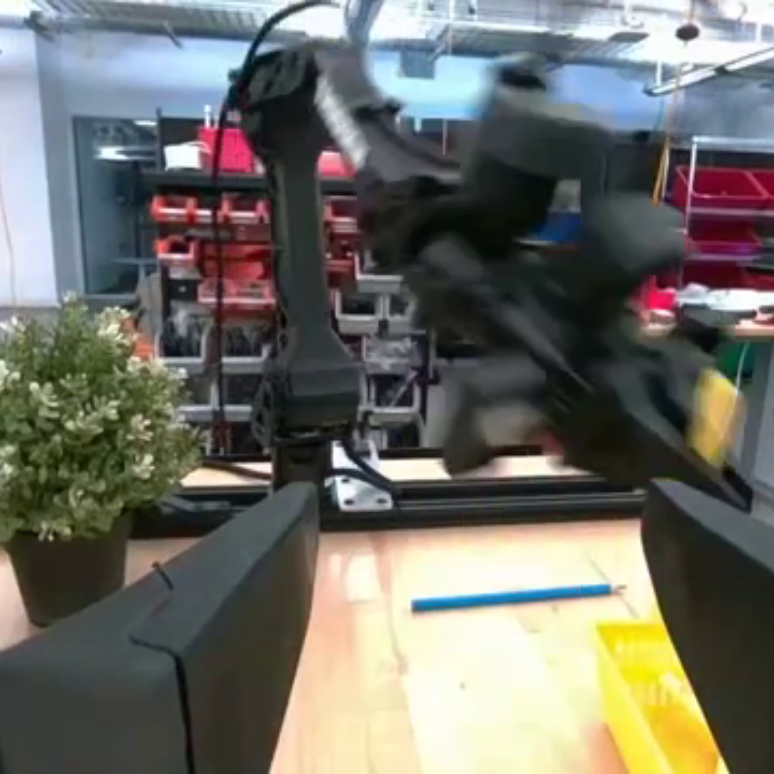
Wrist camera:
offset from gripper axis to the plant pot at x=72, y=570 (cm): left: 24, down: 22
